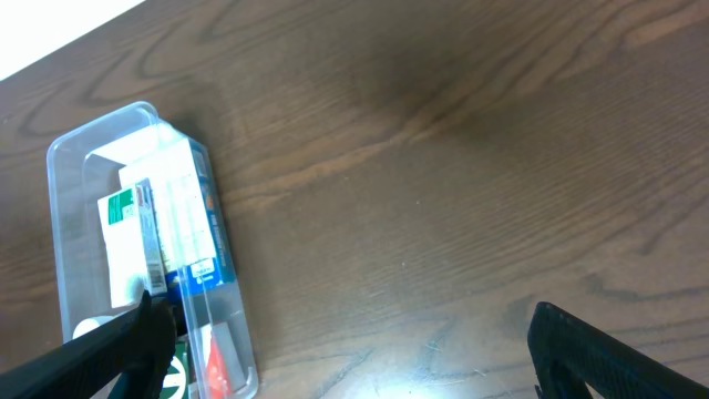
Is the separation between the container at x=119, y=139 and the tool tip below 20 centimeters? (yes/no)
no
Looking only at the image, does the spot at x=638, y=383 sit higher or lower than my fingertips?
lower
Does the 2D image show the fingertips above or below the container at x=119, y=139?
below
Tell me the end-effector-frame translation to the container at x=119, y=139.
left 24.9 centimeters, down 2.9 centimeters, forward 29.7 centimeters
